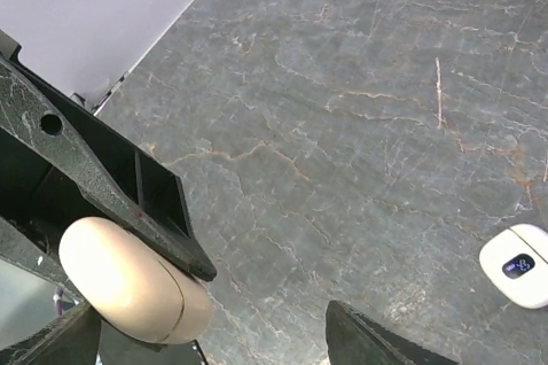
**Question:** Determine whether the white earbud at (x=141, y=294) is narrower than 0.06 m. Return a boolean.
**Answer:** True

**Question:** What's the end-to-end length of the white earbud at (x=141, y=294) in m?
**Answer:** About 0.054 m.

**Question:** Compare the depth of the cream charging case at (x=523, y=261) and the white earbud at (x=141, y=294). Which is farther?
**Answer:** The cream charging case.

